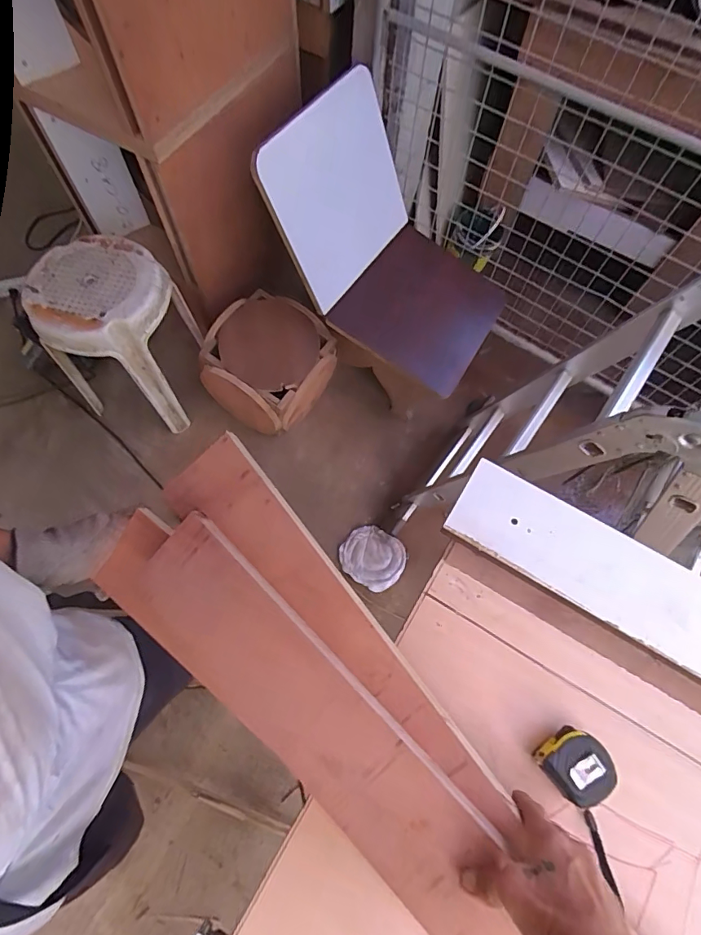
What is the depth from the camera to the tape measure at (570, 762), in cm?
47.8
